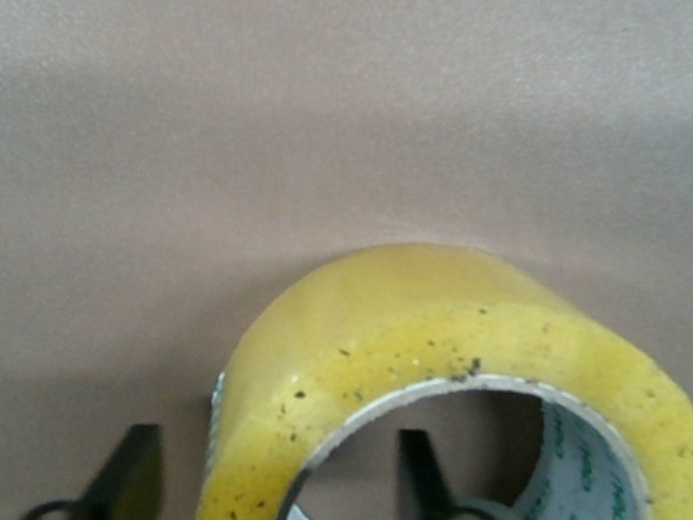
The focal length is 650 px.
> State whether the tape appears left or right of the gripper.
right
> Gripper-frame vertical error to the tape?
That's 50 millimetres up, gripper frame.
> From the camera, how far is the tape?
Its depth is about 115 millimetres.
